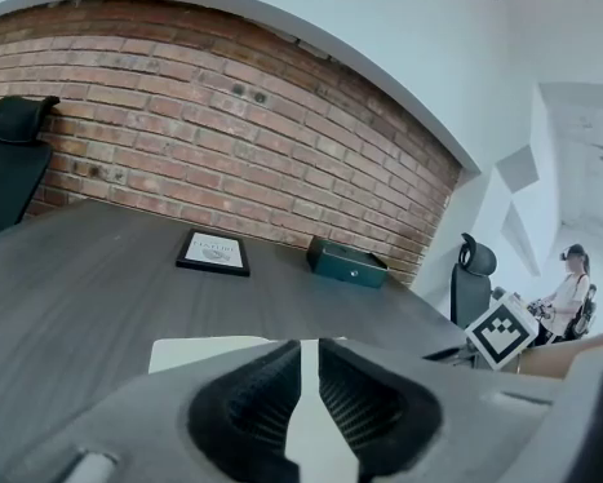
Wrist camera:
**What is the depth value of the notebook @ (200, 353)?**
approximately 18.8 cm

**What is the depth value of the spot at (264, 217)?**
approximately 66.4 cm

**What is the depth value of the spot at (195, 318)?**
approximately 25.0 cm

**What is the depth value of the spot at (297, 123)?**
approximately 58.7 cm

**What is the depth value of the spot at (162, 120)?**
approximately 46.3 cm

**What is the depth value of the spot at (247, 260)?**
approximately 46.2 cm

